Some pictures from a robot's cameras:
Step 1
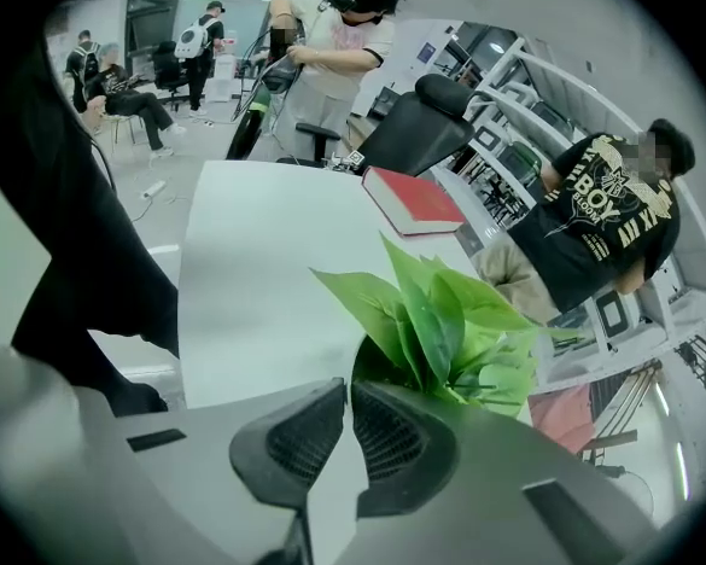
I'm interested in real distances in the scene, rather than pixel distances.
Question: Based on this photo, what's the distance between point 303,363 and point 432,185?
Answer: Approximately 56.1 centimeters.

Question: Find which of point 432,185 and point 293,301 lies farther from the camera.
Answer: The farther one is point 432,185.

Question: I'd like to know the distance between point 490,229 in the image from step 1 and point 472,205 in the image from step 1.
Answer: About 25.9 centimeters apart.

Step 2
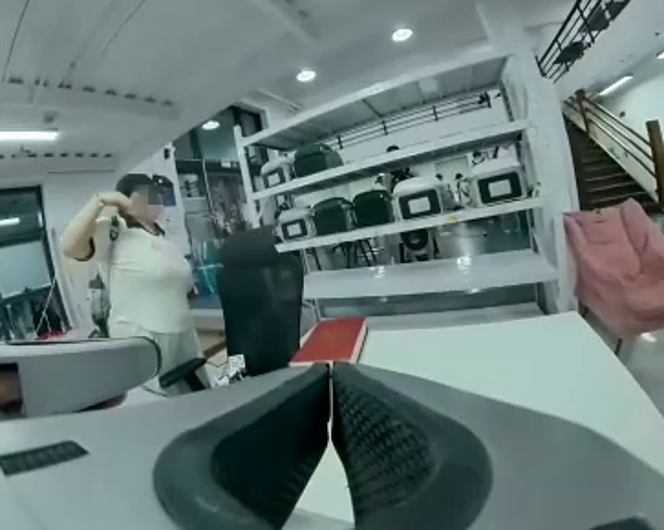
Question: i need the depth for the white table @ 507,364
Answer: About 56.8 centimeters from the camera.

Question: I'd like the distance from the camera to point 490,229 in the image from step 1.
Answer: Depth: 128.7 centimeters.

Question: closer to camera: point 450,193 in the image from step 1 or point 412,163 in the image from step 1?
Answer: Point 412,163 in the image from step 1.

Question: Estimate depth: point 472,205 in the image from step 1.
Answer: It's about 135.6 centimeters away.

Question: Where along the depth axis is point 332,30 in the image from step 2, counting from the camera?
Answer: It's 193.1 centimeters away.

